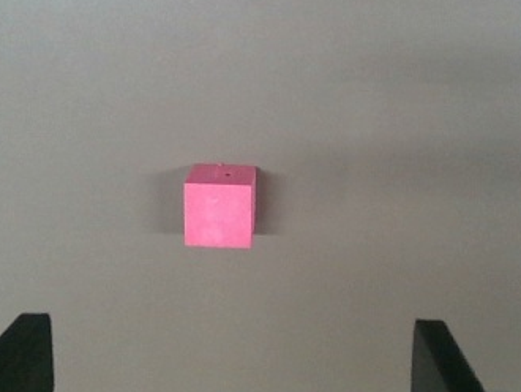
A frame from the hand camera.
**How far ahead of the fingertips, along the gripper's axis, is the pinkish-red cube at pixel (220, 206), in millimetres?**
approx. 374mm

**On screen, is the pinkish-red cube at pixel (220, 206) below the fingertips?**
no

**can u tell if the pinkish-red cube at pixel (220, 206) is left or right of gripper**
left

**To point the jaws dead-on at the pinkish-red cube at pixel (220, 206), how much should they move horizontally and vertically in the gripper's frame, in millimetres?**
left by 36mm, then down by 45mm

